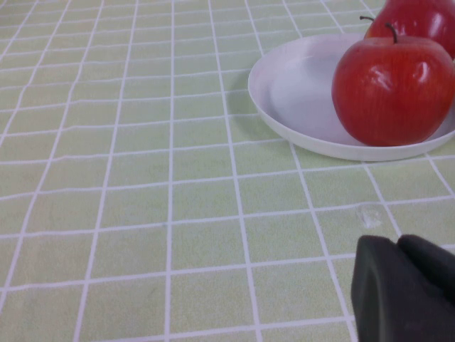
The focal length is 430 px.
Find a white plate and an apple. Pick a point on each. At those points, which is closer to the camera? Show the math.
White plate: at (289, 81), depth ≈ 40.9 cm
Apple: at (394, 83), depth ≈ 28.3 cm
Compare the depths: 28.3 < 40.9
Answer: apple
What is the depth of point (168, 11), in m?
0.564
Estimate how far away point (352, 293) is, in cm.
11.6
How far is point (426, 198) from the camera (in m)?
0.290
